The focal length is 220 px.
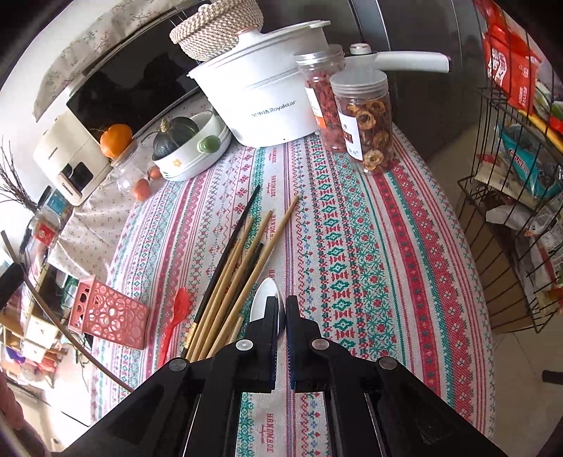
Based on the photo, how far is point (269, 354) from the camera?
0.077 meters

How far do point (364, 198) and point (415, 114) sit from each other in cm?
39.9

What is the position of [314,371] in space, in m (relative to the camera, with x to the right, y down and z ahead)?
(0.011, 0.045, 0.070)

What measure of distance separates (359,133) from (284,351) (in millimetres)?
221

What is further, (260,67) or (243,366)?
(260,67)

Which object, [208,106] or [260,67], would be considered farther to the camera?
[208,106]

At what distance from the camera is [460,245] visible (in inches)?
6.10

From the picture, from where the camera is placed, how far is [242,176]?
1.033ft

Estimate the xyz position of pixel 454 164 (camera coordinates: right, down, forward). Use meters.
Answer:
(0.558, -0.270, 0.505)

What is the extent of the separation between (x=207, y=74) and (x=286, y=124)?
0.450 ft

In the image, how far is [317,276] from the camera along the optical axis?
0.199 metres

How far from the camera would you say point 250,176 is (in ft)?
1.015

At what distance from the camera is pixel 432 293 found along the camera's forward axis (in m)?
0.147

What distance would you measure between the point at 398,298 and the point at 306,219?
0.419 ft

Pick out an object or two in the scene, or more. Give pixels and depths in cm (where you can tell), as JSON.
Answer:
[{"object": "loose chopsticks", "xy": [236, 274], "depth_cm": 22.7}, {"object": "white spoon", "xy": [264, 298]}]

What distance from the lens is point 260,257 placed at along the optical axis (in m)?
0.225

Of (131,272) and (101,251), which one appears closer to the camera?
(131,272)

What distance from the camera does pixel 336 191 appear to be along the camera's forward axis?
0.789 feet
